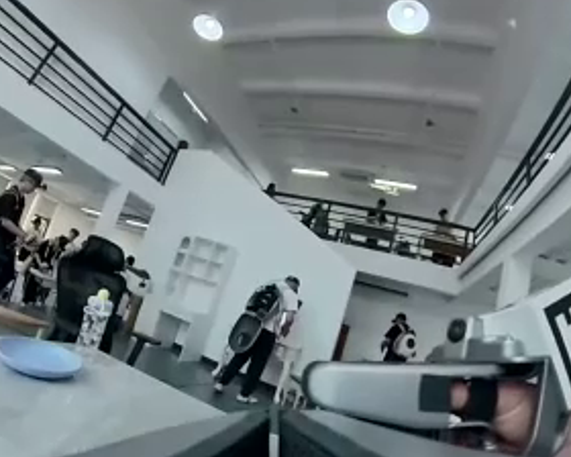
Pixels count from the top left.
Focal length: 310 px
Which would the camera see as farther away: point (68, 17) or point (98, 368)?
point (68, 17)
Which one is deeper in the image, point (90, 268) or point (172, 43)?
point (172, 43)
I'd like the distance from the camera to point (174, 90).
5.56 m
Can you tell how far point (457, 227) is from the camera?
4.98 m
